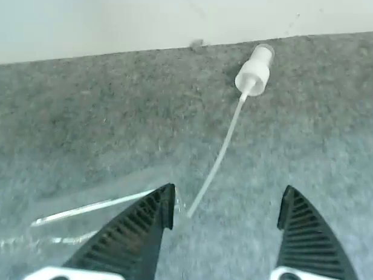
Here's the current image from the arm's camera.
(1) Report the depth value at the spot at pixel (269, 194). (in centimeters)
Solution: About 18.2 cm.
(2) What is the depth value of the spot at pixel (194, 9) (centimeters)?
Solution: About 21.9 cm.
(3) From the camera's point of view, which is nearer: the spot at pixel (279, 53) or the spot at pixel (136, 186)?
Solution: The spot at pixel (136, 186).
